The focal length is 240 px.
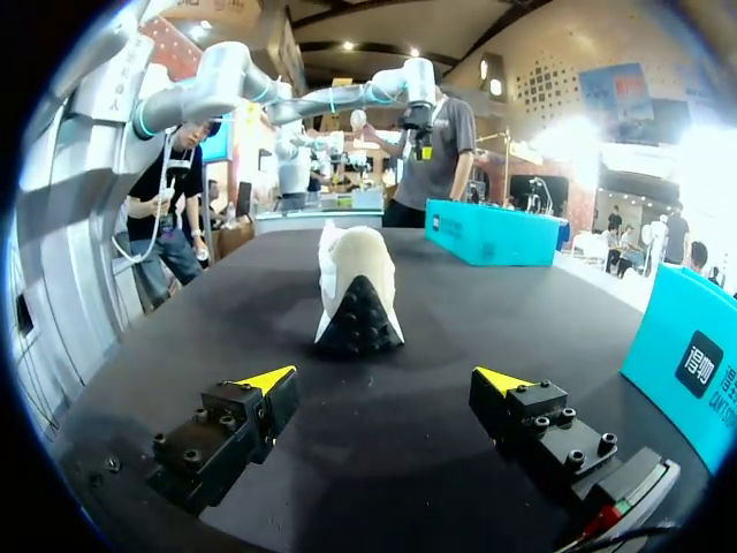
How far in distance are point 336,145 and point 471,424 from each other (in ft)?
6.13

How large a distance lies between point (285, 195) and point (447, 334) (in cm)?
220.7

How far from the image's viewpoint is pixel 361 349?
0.23m

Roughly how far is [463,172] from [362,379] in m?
1.14

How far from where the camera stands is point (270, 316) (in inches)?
11.89

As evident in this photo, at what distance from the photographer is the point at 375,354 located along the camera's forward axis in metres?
0.24

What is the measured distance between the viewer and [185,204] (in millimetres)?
1024

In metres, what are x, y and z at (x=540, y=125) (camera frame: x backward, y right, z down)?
(-3.767, 3.538, -3.597)

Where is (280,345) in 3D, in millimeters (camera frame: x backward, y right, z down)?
(-245, -116, 68)

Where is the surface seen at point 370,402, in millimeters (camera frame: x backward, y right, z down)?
(-180, -12, 97)

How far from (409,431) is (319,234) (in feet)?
2.72

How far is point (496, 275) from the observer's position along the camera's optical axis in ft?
1.61

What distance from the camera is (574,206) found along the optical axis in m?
3.88

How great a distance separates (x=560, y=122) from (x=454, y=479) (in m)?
6.19

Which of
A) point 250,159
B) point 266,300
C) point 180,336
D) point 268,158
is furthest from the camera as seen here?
point 268,158

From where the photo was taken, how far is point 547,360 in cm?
22.3

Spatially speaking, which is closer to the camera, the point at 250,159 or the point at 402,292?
the point at 402,292

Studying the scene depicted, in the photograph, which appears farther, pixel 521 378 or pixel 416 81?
pixel 416 81

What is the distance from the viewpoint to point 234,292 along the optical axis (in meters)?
0.37

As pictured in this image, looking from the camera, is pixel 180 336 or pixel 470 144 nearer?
pixel 180 336

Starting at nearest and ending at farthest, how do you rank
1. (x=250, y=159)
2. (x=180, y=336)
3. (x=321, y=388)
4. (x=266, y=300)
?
(x=321, y=388) → (x=180, y=336) → (x=266, y=300) → (x=250, y=159)

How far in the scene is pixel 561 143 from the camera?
3574 mm

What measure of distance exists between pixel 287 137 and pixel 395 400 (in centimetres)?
160.2
